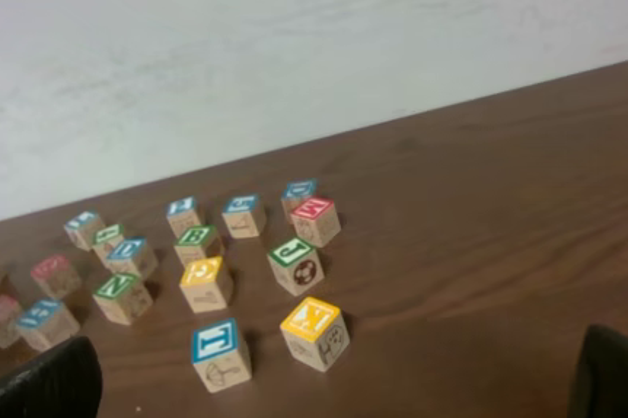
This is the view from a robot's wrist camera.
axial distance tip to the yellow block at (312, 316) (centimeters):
17.3
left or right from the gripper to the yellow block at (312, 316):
left
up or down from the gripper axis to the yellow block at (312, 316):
down
